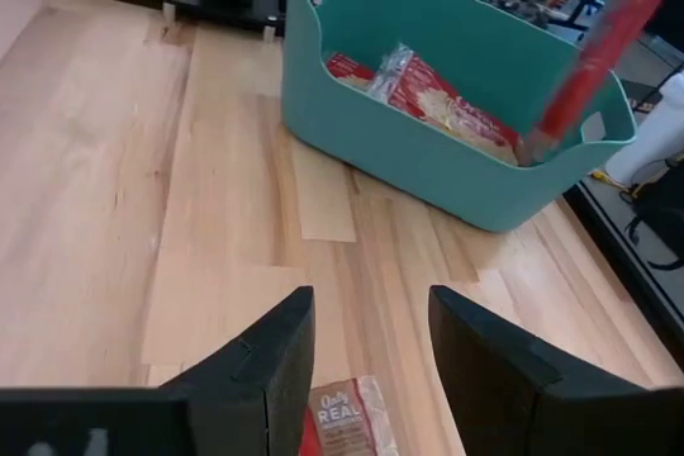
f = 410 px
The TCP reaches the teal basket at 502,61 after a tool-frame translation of 15.3 cm to the right, 7.0 cm up and 34.6 cm forward.
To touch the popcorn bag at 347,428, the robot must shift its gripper 0.6 cm to the left, 11.2 cm down and 6.4 cm forward.
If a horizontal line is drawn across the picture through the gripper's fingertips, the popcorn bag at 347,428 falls below it.
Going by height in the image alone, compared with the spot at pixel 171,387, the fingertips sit higher.
